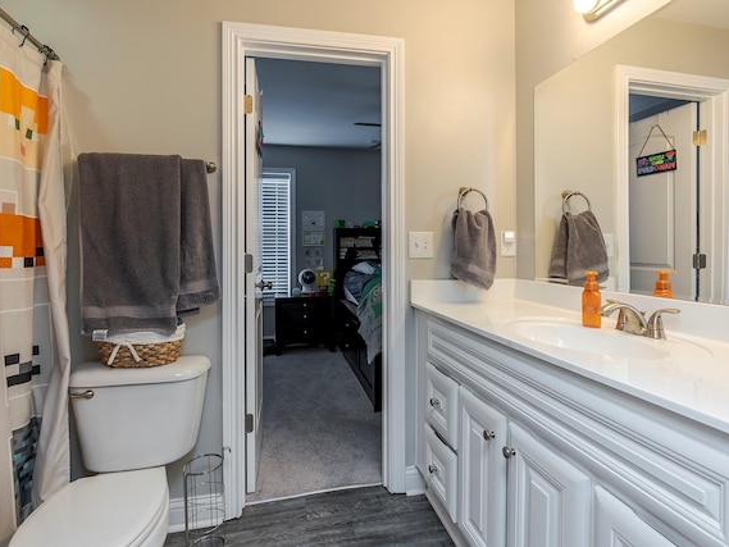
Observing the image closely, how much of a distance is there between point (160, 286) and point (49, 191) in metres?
0.46

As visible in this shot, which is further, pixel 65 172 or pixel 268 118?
pixel 268 118

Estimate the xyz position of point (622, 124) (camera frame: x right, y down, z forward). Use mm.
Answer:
(892, -516, 1453)

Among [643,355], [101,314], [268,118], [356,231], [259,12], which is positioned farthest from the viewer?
[356,231]

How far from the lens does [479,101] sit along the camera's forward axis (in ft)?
6.30

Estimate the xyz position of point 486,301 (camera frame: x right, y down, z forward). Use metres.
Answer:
(0.55, 0.13, 1.90)

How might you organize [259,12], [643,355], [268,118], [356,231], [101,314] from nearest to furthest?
1. [643,355]
2. [101,314]
3. [259,12]
4. [268,118]
5. [356,231]

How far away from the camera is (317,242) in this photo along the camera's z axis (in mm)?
4937

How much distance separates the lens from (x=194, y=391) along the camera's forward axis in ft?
4.92

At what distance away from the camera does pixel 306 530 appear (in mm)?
1633

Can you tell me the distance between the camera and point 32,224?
51.9 inches

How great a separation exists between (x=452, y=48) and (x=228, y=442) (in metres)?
1.97

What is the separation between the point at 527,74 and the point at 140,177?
1687 millimetres

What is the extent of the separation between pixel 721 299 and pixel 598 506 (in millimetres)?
708

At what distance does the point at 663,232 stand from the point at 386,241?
3.29ft

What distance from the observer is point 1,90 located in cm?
117

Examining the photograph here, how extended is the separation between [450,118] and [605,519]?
1.60 m

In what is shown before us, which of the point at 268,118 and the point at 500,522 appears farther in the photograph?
the point at 268,118

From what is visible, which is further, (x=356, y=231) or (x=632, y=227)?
(x=356, y=231)

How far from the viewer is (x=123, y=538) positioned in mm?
1011

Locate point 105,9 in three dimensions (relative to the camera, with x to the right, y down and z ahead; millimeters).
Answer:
(-976, -995, 1530)

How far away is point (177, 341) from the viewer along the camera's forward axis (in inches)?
59.5

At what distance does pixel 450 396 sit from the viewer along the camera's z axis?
148 cm
